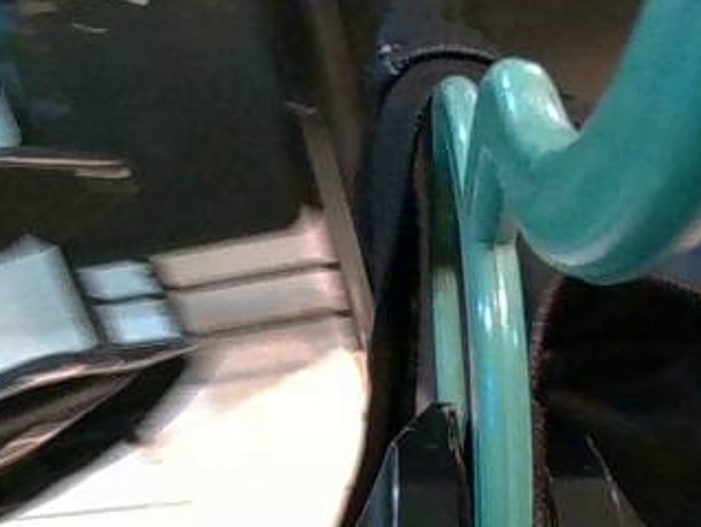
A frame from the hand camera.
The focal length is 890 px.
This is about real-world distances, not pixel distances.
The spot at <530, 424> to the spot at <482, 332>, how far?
~0.4 inches

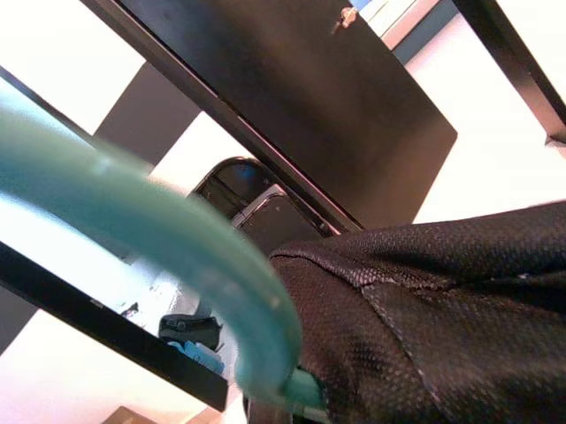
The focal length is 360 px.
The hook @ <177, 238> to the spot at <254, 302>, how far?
~0.7 inches

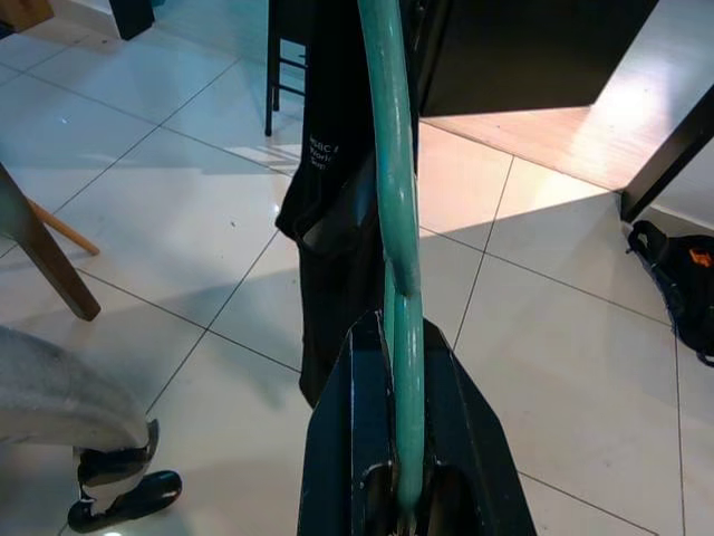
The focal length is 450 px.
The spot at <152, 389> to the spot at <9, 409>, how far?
~23.6 inches

